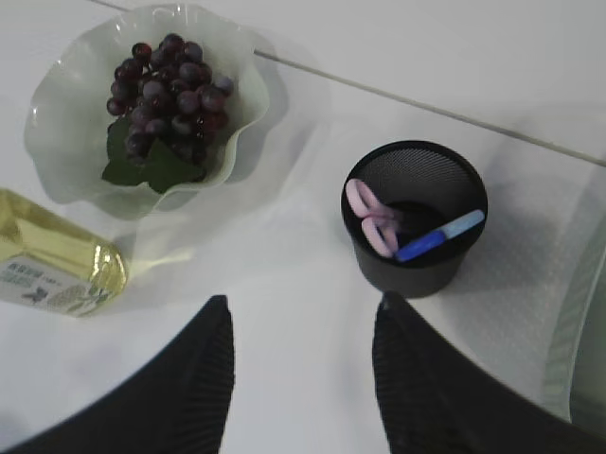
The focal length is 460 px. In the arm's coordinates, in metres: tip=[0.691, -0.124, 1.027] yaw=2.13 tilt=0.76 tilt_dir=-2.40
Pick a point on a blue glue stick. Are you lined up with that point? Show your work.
Blue glue stick: pixel (438, 235)
Going straight down, the gripper lands at: (351, 340)
Error right in the image ≈ 0.055 m
Error up in the image ≈ 0.049 m
Image right, in the arm's axes = (cos(yaw), sin(yaw)) = (cos(2.13), sin(2.13)) = (-0.531, 0.848)
Image up, in the arm's axes = (-sin(yaw), cos(yaw)) = (-0.848, -0.531)
Move = error right × image right + error up × image up = 0.055 × (-0.531, 0.848) + 0.049 × (-0.848, -0.531) = (-0.071, 0.021) m
Target = tip + move = (0.691, -0.124) + (-0.071, 0.021) = (0.620, -0.103) m
Distance to move = √((-0.071)² + 0.021²) = 0.074 m
Lined up (within 0.02 m)? 0.074 ≥ 0.02, so no
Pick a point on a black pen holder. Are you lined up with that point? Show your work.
Black pen holder: pixel (416, 218)
Going straight down, the gripper lands at: (351, 340)
Error right in the image ≈ 0.055 m
Error up in the image ≈ 0.090 m
Image right, in the arm's axes = (cos(yaw), sin(yaw)) = (cos(2.13), sin(2.13)) = (-0.531, 0.848)
Image up, in the arm's axes = (-sin(yaw), cos(yaw)) = (-0.848, -0.531)
Move = error right × image right + error up × image up = 0.055 × (-0.531, 0.848) + 0.090 × (-0.848, -0.531) = (-0.106, -0.001) m
Target = tip + move = (0.691, -0.124) + (-0.106, -0.001) = (0.585, -0.125) m
Distance to move = √((-0.106)² + (-0.001)²) = 0.106 m
Lined up (within 0.02 m)? 0.106 ≥ 0.02, so no
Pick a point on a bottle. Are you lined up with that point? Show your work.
Bottle: pixel (58, 269)
Going straight down, the gripper lands at: (351, 340)
Error right in the image ≈ -0.192 m
Error up in the image ≈ 0.049 m
Image right, in the arm's axes = (cos(yaw), sin(yaw)) = (cos(2.13), sin(2.13)) = (-0.531, 0.848)
Image up, in the arm's axes = (-sin(yaw), cos(yaw)) = (-0.848, -0.531)
Move = error right × image right + error up × image up = -0.192 × (-0.531, 0.848) + 0.049 × (-0.848, -0.531) = (0.060, -0.189) m
Target = tip + move = (0.691, -0.124) + (0.060, -0.189) = (0.751, -0.313) m
Distance to move = √(0.060² + (-0.189)²) = 0.198 m
Lined up (within 0.02 m)? 0.198 ≥ 0.02, so no
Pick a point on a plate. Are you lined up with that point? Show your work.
Plate: pixel (58, 123)
Going straight down, the gripper lands at: (351, 340)
Error right in the image ≈ -0.260 m
Error up in the image ≈ 0.199 m
Image right, in the arm's axes = (cos(yaw), sin(yaw)) = (cos(2.13), sin(2.13)) = (-0.531, 0.848)
Image up, in the arm's axes = (-sin(yaw), cos(yaw)) = (-0.848, -0.531)
Move = error right × image right + error up × image up = -0.260 × (-0.531, 0.848) + 0.199 × (-0.848, -0.531) = (-0.031, -0.326) m
Target = tip + move = (0.691, -0.124) + (-0.031, -0.326) = (0.660, -0.450) m
Distance to move = √((-0.031)² + (-0.326)²) = 0.327 m
Lined up (within 0.02 m)? 0.327 ≥ 0.02, so no
